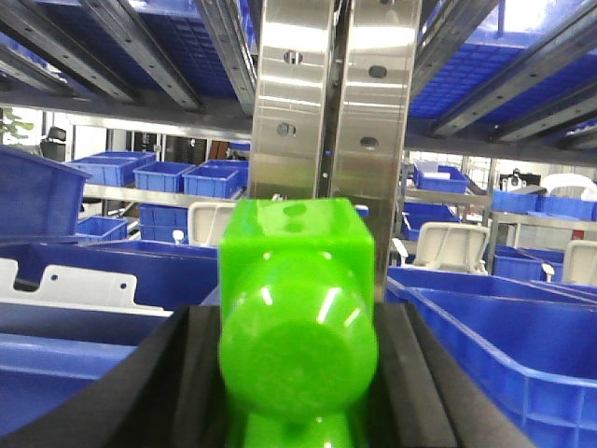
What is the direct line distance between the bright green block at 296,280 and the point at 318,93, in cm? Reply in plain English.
Around 23.1 cm.
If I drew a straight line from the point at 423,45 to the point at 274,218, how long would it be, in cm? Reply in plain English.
I get 47.6 cm.
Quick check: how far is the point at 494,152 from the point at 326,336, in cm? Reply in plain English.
It comes to 102.7 cm.
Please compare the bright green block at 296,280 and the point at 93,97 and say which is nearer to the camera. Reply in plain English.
The bright green block at 296,280.
